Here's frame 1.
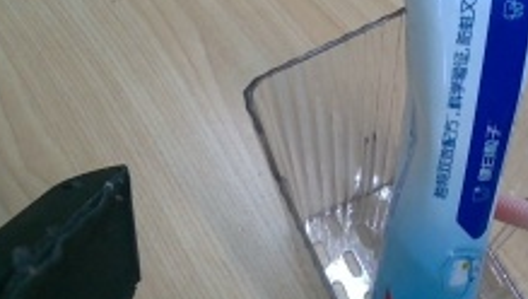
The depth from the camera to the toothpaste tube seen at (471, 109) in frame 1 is 12.9 cm.
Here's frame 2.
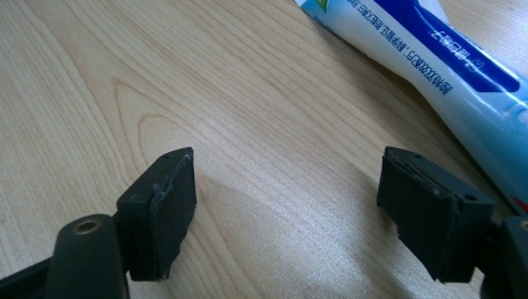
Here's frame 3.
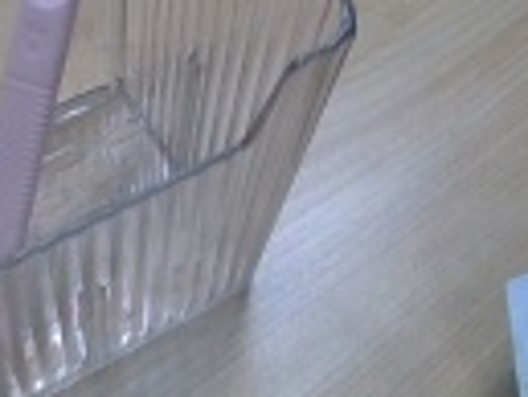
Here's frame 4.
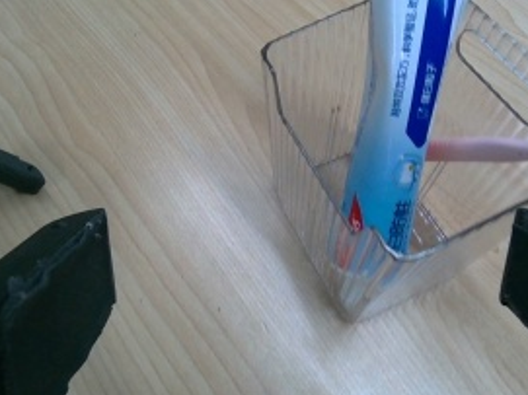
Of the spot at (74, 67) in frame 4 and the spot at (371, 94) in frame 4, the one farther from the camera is the spot at (74, 67) in frame 4.
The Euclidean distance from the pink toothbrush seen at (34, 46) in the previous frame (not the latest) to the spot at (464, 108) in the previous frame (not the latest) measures 14.7 cm.
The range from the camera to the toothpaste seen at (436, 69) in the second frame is 9.7 cm.
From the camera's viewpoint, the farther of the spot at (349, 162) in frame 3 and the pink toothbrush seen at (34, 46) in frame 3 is the spot at (349, 162) in frame 3.
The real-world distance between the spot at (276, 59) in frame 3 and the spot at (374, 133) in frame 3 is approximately 9.5 cm.
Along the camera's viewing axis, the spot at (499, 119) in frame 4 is 19.8 cm out.
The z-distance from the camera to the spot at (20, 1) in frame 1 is 33.8 cm.
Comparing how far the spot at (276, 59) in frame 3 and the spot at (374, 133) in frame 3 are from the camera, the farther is the spot at (374, 133) in frame 3.
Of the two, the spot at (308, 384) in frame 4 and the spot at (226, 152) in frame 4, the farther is the spot at (226, 152) in frame 4.
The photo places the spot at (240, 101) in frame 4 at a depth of 30.6 cm.
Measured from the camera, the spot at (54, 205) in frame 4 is 26.6 cm away.
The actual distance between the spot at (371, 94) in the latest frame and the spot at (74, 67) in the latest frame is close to 24.9 cm.
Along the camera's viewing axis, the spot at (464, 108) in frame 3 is 28.3 cm out.
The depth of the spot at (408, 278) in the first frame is 15.2 cm.
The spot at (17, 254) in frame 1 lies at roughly 6.5 cm from the camera.
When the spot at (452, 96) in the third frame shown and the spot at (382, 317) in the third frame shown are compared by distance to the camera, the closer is the spot at (382, 317) in the third frame shown.
